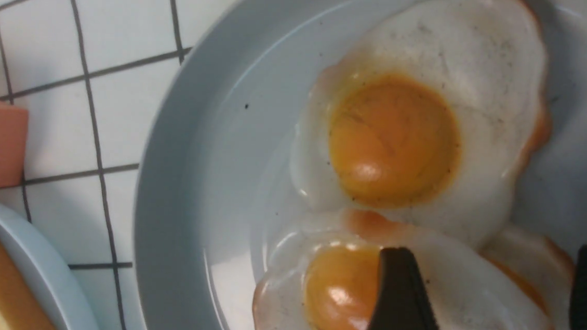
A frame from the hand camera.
Which is closer to where the photo was taken from, pixel (578, 325) or pixel (176, 23)?
Pixel (578, 325).
is pixel (287, 262) more distant from the lens than pixel (214, 328)
No.
Give me the range from the camera to pixel (169, 72).
0.191 meters.
how far between pixel (287, 262) and pixel (214, 328)
0.051 meters.
Find the distance between pixel (195, 177) and the camera.
0.181 meters.
